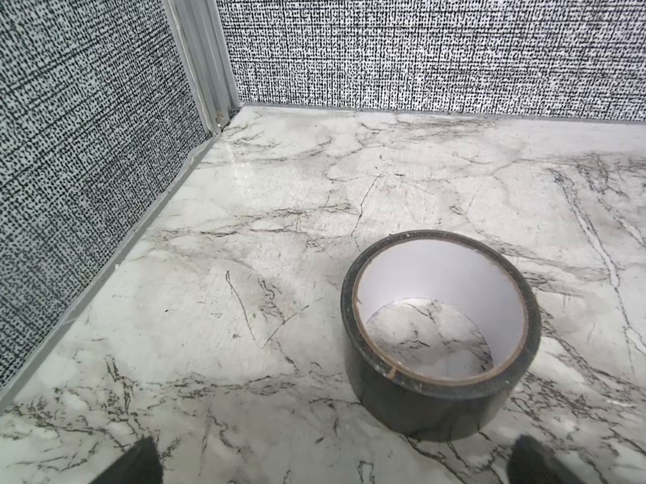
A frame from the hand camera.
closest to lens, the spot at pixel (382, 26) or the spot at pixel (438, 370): The spot at pixel (438, 370)
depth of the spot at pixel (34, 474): 7 inches
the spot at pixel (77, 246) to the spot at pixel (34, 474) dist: 8 inches
